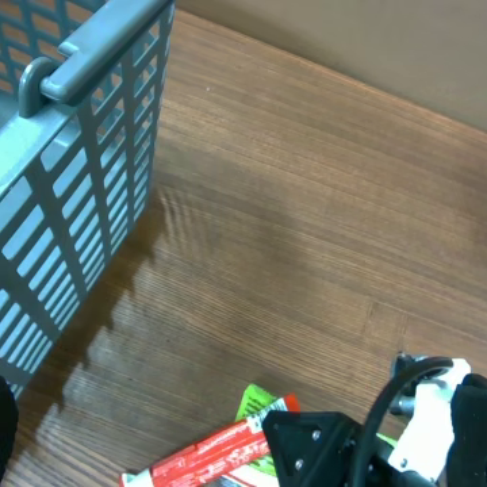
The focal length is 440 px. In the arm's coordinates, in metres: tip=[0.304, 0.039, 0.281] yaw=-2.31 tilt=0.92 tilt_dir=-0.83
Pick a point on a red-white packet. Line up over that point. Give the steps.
Red-white packet: pixel (233, 447)
Where the gripper would land: (188, 444)
Offset right in the picture ≈ 0.033 m
Offset up in the picture ≈ -0.002 m
Picture right, in the arm's axes = (cos(yaw), sin(yaw)) = (cos(-2.31), sin(-2.31)) = (-0.674, -0.739)
Picture up, in the arm's axes = (-sin(yaw), cos(yaw)) = (0.739, -0.674)
Move = offset right × picture right + offset up × picture up = 0.033 × (-0.674, -0.739) + (-0.002) × (0.739, -0.674) = (-0.024, -0.023) m
Target = tip + move = (0.304, 0.039) + (-0.024, -0.023) = (0.280, 0.016) m
Length of the move = √((-0.024)² + (-0.023)²) = 0.033 m
Lined up to begin with (within 0.02 m)? 0.033 ≥ 0.02, so no
